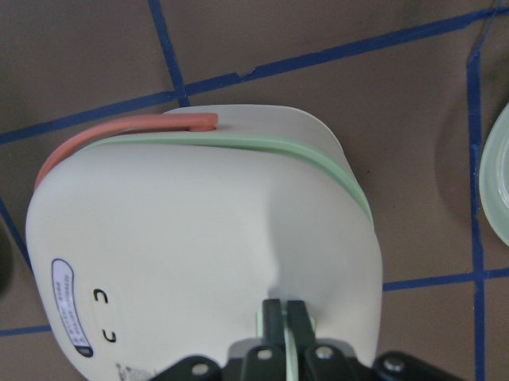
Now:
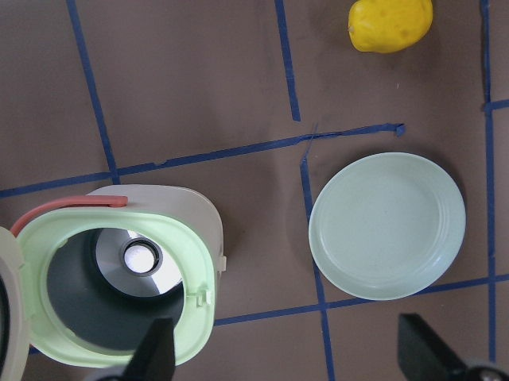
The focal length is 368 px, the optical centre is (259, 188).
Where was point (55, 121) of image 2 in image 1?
[94, 17]
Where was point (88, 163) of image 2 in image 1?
[145, 79]
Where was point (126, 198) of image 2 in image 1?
[215, 116]
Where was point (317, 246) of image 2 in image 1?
[488, 191]
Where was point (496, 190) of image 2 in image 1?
out of view
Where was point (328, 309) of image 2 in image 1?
[486, 280]
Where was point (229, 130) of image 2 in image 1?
[353, 11]
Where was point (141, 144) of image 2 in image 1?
[218, 45]
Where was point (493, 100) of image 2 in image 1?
out of view
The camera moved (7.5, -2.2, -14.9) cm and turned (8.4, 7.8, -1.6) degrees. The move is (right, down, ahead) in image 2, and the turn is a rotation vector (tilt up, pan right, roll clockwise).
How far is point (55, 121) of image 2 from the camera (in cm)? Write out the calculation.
Match in image 1: (94, 17)
Lens distortion: small
With the camera's turn undone = (94, 17) rotated by (-8.4, -7.8, 1.6) degrees = (46, 64)
Shift in y = 64 - 121 = -57 px
Pixels from centre = 64 - 188 = -124 px
Depth = (focal length * move down - pixels from centre * move ahead) / shift = (368 * (-2.2) - (-124) * (-14.9)) / (-57) = (-809.6 - 1847.6) / (-57) = -2657.2 / (-57) = 46.6 cm
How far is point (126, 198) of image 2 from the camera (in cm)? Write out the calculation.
Match in image 1: (215, 116)
Lens distortion: small
With the camera's turn undone = (215, 116) rotated by (-8.4, -7.8, 1.6) degrees = (166, 168)
Shift in x = 166 - 126 = 40 px
Pixels from centre = 166 - 259 = -93 px
Depth = (focal length * move right - pixels from centre * move ahead) / shift = (368 * 7.5 - (-93) * (-14.9)) / 40 = (2760 - 1385.7) / 40 = 1374.3 / 40 = 34.4 cm
